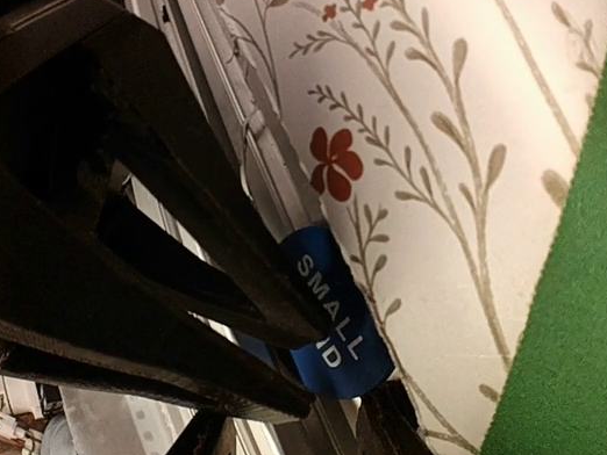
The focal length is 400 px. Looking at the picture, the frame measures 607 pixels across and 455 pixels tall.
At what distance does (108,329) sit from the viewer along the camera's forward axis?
47 millimetres

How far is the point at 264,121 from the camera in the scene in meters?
0.123

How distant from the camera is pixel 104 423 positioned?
0.249m

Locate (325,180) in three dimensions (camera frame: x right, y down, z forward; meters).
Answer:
(0.004, -0.010, 0.080)

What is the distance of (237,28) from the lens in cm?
9.8

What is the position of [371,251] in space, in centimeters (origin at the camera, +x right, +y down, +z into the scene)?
(1.3, 0.4, 7.3)

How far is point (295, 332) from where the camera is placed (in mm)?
87

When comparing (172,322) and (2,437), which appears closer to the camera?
(172,322)

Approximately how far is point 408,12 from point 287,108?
35mm

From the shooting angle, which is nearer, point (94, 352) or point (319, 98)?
point (94, 352)

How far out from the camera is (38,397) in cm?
62.8

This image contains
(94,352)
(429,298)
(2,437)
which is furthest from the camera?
(2,437)

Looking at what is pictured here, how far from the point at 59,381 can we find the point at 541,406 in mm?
89

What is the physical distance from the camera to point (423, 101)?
0.205ft

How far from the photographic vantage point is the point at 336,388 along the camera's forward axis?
0.093 metres

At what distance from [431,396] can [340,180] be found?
4.5 cm

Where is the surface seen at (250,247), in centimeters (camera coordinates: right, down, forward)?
(-1.0, 0.4, 7.2)

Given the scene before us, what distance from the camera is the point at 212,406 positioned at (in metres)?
0.074

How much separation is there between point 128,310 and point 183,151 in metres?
0.029

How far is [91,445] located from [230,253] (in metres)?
0.392

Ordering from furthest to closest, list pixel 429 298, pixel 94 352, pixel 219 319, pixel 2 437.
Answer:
pixel 2 437, pixel 219 319, pixel 429 298, pixel 94 352

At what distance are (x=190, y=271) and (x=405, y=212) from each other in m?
0.054
